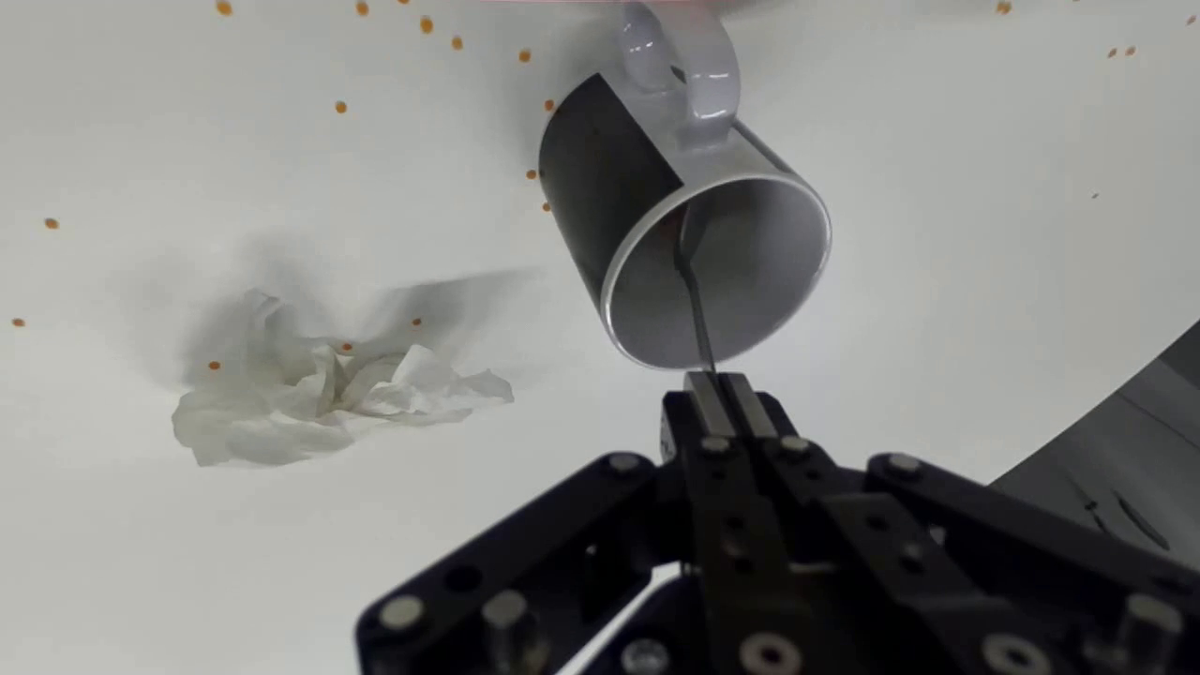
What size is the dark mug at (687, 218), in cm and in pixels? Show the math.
True size ≈ 12.6 cm
Edge pixels: (603, 69), (758, 343)
Apparent size = √((758 - 603)² + (343 - 69)²) = 315 px
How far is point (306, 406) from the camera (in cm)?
29.9
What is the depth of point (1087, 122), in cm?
37.7
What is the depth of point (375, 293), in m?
0.306
